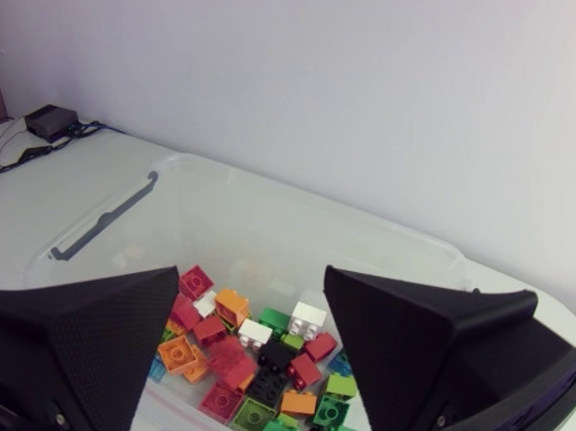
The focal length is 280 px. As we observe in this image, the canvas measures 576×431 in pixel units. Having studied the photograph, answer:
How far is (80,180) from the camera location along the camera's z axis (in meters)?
0.474

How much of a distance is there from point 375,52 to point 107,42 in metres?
0.601

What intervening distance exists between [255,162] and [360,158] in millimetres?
201

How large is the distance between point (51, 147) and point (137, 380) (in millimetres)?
784

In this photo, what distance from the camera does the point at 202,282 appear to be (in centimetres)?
30.9

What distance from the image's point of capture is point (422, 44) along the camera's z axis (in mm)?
295

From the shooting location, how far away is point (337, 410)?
9.04 inches

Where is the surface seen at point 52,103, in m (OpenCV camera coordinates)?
(-0.874, -0.417, 0.728)

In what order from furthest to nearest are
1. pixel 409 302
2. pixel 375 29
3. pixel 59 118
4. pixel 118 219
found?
1. pixel 59 118
2. pixel 375 29
3. pixel 118 219
4. pixel 409 302

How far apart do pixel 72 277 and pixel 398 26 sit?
45.2 centimetres

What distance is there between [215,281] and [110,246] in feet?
0.462

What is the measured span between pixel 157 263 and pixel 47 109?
84.4cm

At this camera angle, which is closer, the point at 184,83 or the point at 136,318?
the point at 136,318

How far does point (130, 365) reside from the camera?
6.4 cm

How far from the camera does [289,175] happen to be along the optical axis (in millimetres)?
521

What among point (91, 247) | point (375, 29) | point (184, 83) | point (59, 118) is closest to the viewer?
point (91, 247)

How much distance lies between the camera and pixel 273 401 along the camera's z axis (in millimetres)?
230

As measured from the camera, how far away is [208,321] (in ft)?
0.901

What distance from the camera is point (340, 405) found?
23.2 centimetres

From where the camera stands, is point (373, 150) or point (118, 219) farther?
point (373, 150)

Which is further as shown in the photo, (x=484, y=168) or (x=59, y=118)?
(x=59, y=118)

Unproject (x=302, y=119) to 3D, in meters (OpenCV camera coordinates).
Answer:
(0.026, -0.155, 0.442)

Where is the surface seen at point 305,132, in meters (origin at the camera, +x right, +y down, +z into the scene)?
(0.030, -0.137, 0.453)
